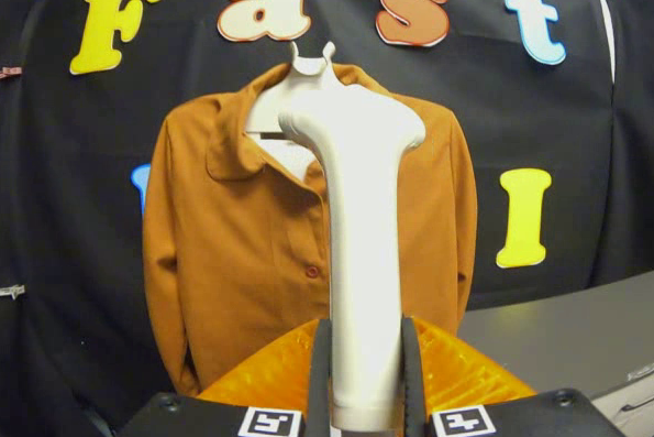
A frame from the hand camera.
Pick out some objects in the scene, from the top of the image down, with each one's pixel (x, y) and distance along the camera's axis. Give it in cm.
1. white clothes hanger: [305, 74]; 44.2 cm
2. yellow letter: [525, 187]; 91.7 cm
3. brown button-up shirt: [236, 247]; 40.1 cm

